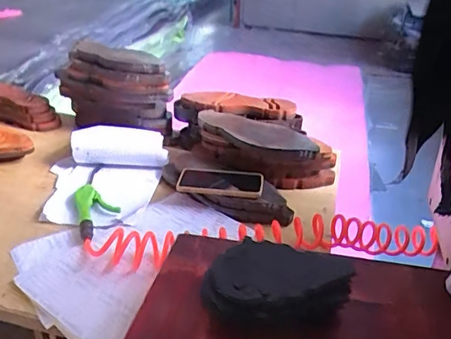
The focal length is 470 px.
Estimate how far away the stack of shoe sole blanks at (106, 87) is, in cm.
111.2
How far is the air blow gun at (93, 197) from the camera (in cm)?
90.0
